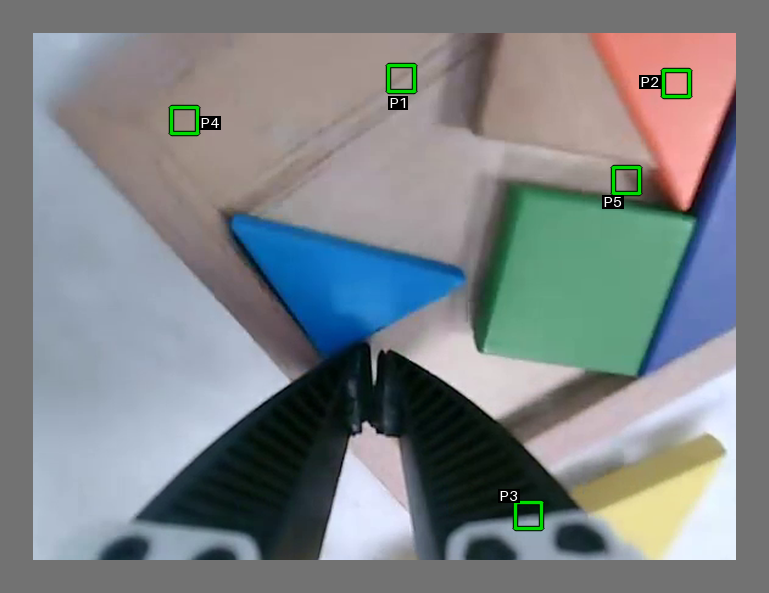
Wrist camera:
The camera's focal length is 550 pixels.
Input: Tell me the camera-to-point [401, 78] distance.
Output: Roughly 110 mm
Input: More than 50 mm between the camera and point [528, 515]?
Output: Yes
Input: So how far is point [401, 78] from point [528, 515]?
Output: Roughly 84 mm
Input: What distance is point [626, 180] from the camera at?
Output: Roughly 117 mm
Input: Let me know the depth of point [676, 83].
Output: Roughly 103 mm
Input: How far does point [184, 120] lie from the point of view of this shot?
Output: Roughly 113 mm
